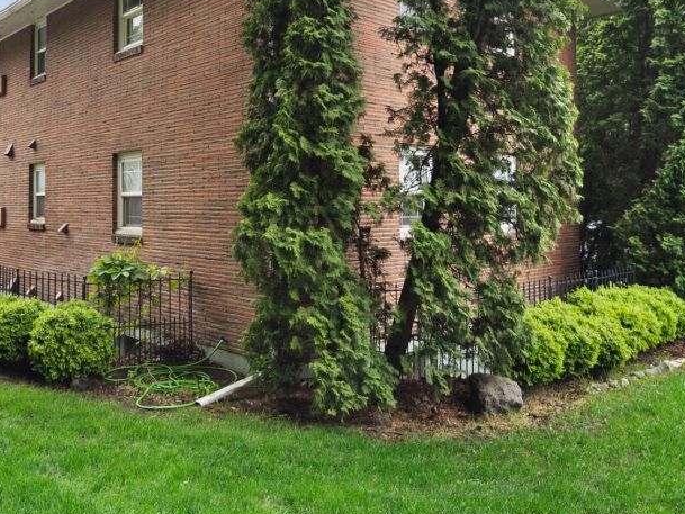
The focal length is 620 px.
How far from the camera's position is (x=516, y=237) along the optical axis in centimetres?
658

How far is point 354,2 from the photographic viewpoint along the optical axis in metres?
7.42

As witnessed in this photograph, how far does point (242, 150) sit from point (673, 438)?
450cm

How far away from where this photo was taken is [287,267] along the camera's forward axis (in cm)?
558

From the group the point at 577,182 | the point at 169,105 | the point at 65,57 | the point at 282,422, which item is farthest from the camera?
the point at 65,57

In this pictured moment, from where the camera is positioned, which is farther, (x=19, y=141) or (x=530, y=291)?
(x=19, y=141)

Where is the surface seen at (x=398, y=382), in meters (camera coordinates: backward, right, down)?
(-6.71, 0.50, 1.22)

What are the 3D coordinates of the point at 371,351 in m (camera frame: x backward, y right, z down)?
(-6.04, 0.21, 0.83)

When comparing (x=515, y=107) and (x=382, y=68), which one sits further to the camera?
(x=382, y=68)

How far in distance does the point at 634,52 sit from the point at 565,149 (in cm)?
597

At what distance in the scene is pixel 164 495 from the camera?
410 centimetres

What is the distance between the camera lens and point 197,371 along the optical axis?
7514mm

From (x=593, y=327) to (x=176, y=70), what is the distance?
6.11m

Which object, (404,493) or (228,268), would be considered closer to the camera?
(404,493)

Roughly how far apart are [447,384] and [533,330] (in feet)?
4.09

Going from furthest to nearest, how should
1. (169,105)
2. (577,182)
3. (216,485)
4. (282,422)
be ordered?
1. (169,105)
2. (577,182)
3. (282,422)
4. (216,485)

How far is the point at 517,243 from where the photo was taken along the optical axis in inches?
258

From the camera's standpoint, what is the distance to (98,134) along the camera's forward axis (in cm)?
960

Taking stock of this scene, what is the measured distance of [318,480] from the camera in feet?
15.0

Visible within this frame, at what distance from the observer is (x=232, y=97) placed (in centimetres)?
738

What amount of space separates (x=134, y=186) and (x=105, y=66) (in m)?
2.18

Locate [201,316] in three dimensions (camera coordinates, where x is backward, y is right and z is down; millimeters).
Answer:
(-7924, -1842, 729)

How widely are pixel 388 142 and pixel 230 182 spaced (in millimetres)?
2035
